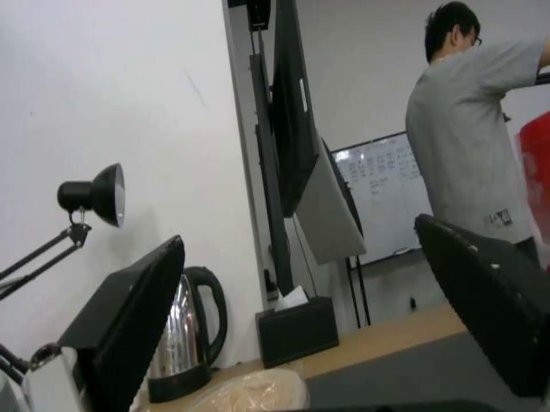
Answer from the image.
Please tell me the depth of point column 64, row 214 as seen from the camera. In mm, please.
792
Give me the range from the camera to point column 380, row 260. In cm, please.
276.4
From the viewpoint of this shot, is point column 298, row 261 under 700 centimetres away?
Yes
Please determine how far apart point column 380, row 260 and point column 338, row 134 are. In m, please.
1.210
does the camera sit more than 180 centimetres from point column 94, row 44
No
